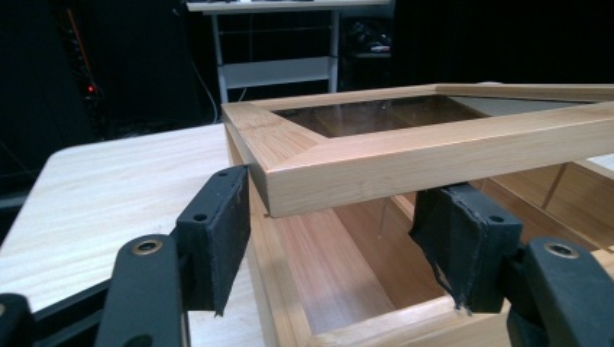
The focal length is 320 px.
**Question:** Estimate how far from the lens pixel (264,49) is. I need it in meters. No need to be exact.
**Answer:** Roughly 1.90 m

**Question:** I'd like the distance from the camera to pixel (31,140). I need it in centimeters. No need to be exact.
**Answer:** Roughly 126 cm

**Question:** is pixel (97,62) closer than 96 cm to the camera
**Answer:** No

